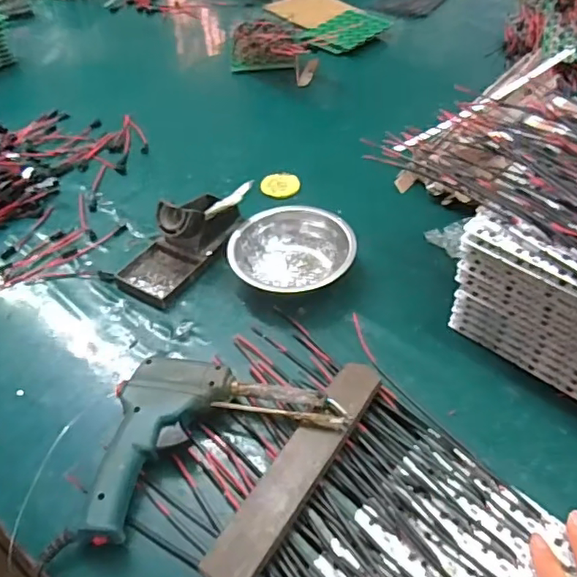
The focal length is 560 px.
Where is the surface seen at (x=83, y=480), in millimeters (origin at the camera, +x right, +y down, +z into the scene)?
(-160, 150, 452)

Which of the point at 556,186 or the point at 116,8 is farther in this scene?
the point at 116,8

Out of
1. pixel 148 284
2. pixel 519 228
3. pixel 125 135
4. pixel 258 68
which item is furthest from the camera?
pixel 258 68

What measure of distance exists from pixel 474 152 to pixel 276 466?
0.33 metres

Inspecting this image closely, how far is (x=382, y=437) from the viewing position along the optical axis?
1.508 feet

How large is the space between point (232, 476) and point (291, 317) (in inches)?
6.63

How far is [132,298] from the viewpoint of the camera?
0.58 meters

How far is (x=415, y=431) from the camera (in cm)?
46.1

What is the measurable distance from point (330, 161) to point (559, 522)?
19.15 inches

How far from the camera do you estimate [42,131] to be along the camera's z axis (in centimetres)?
81.3

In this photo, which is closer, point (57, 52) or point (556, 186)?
point (556, 186)

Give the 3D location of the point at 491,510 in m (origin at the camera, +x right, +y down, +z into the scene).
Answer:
(0.149, 0.163, 0.416)

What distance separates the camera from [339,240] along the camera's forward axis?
0.59m

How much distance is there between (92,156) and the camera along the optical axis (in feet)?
2.52

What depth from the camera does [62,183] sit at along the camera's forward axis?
721 millimetres

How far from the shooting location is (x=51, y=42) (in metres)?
1.30

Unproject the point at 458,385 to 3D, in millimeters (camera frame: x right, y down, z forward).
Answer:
(149, 85, 491)

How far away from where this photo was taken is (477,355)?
513 millimetres

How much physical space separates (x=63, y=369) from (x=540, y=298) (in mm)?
424

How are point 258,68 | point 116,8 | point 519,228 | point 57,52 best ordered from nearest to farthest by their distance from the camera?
point 519,228 → point 258,68 → point 116,8 → point 57,52

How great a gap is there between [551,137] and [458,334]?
0.655ft

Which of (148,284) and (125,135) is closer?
(148,284)

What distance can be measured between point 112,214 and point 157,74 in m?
0.38
